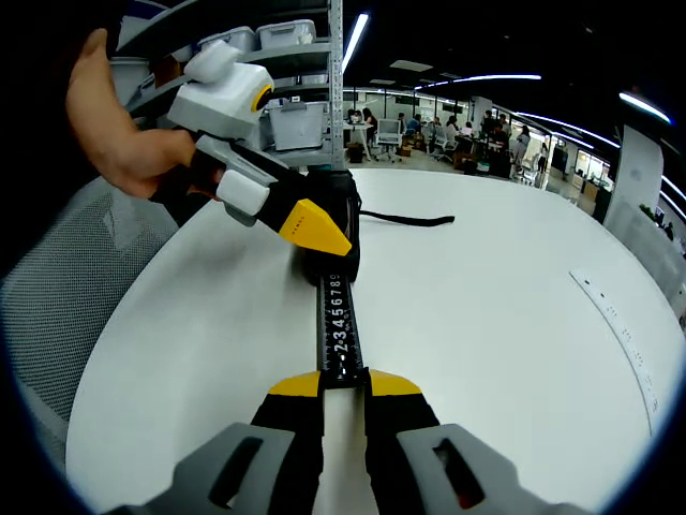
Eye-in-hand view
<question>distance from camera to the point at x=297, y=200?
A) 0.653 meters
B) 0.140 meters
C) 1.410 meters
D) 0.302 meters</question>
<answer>B) 0.140 meters</answer>
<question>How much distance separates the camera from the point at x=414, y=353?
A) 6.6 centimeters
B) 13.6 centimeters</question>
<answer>B) 13.6 centimeters</answer>
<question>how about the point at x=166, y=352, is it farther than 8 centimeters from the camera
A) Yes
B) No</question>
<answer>A) Yes</answer>
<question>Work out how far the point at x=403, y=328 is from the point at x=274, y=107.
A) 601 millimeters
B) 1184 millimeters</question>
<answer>B) 1184 millimeters</answer>
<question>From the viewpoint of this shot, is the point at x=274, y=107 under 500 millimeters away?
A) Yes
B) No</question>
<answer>B) No</answer>
